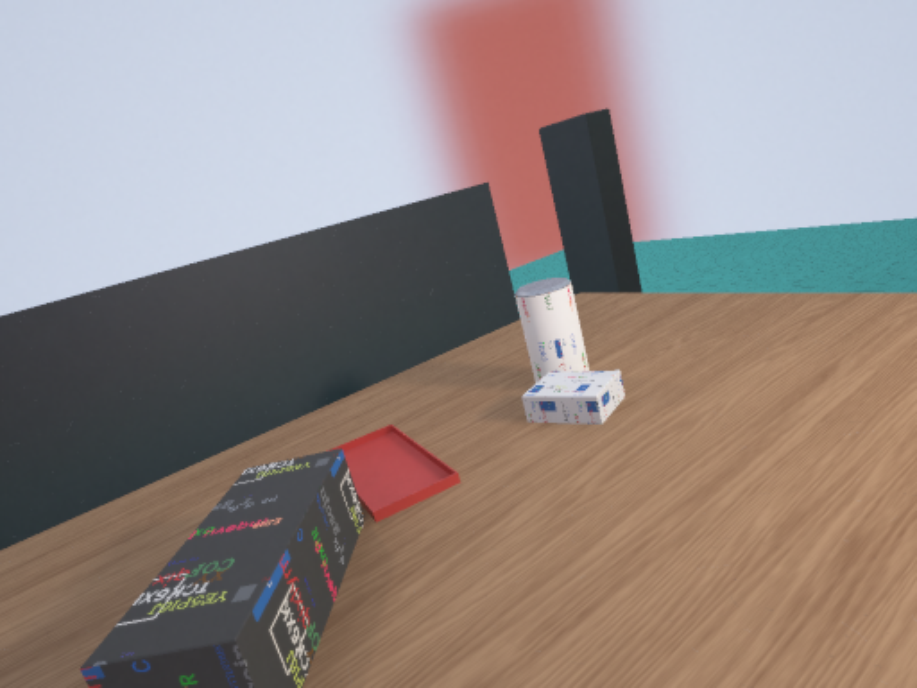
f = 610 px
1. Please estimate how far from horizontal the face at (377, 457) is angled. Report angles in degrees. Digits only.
0
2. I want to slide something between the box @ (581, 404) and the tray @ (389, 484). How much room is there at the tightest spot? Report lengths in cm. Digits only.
11.0
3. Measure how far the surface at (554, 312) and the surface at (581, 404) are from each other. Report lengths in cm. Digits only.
12.6
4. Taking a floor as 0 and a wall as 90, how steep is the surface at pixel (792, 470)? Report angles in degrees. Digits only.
0
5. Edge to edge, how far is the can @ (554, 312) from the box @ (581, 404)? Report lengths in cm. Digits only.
1.5
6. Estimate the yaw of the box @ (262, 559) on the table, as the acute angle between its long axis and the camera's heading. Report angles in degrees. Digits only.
7
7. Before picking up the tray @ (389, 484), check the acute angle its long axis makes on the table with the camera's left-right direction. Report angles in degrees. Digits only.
64
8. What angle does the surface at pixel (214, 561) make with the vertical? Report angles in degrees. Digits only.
90
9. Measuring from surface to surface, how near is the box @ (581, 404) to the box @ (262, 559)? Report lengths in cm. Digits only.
20.5
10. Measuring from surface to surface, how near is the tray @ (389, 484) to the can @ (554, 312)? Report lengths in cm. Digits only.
17.0
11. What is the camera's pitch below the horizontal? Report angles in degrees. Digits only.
14
